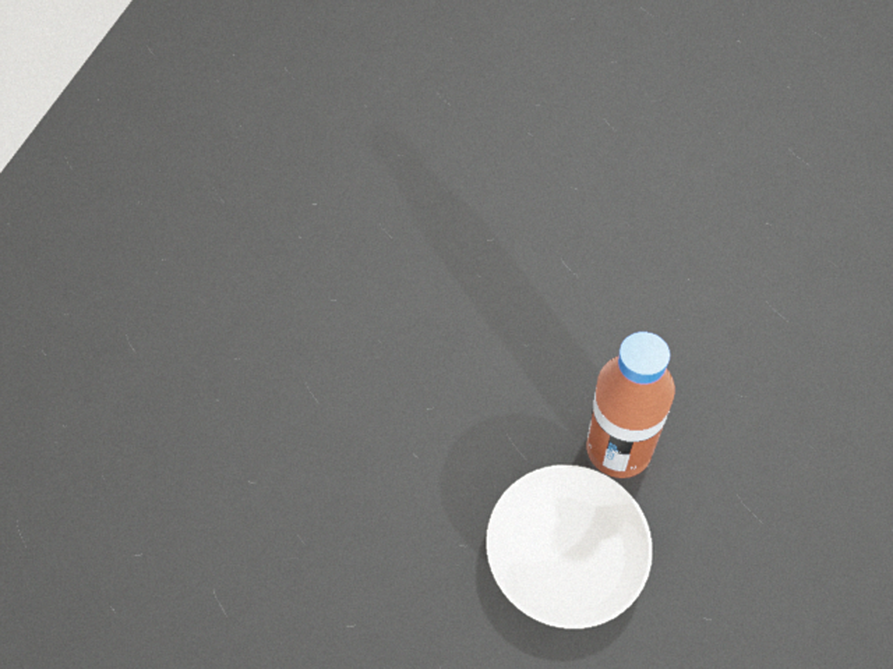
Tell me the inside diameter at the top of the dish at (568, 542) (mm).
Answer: around 112 millimetres
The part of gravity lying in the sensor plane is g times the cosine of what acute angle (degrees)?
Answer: around 59°
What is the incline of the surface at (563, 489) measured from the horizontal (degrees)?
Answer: around 53°
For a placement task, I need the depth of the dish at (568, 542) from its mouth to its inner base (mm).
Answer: around 26 millimetres
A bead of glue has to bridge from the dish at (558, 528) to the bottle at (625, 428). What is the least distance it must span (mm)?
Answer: around 12 millimetres
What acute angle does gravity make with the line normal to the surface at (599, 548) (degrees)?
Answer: around 0°
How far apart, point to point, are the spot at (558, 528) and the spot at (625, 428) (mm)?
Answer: around 109 millimetres
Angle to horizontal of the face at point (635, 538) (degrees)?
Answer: around 59°
